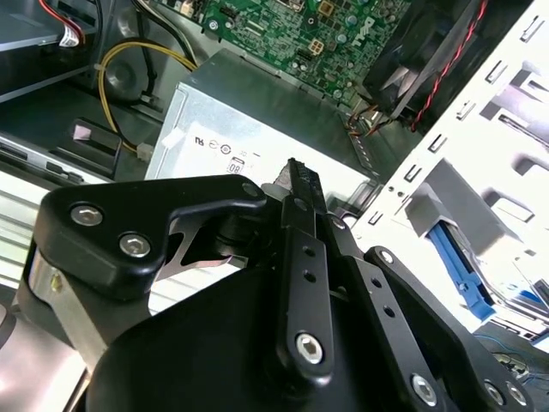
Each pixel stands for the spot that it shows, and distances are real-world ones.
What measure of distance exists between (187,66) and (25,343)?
0.36m

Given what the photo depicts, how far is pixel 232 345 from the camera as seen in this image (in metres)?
0.07

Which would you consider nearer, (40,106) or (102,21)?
(40,106)

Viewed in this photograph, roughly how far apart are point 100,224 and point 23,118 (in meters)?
0.24

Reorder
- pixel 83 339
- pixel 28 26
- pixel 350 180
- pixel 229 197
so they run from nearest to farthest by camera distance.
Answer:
1. pixel 83 339
2. pixel 229 197
3. pixel 350 180
4. pixel 28 26

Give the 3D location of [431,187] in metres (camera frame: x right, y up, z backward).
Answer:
(0.177, 0.018, -0.380)

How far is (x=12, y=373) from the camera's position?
0.38 meters

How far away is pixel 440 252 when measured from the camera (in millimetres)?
355

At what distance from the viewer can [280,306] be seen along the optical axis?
2.74 inches

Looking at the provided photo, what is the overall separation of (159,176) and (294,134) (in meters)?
0.09

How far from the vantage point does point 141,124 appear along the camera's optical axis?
340 mm

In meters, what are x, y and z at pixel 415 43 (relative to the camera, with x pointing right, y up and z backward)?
(0.089, 0.101, -0.211)

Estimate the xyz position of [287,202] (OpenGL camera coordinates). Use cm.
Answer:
(0.5, 0.0, -11.7)

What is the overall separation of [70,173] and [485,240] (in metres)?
0.31

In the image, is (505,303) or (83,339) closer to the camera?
(83,339)

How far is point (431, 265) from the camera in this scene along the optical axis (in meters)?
0.46

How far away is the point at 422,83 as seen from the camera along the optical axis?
18.8cm

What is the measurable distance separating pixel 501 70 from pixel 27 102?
32.6cm

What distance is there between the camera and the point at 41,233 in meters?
0.07

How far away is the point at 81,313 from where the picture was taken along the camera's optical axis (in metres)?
0.07

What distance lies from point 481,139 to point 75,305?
403 mm

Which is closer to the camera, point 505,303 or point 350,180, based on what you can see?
point 350,180

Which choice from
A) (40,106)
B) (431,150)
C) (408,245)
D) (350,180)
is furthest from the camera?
(408,245)
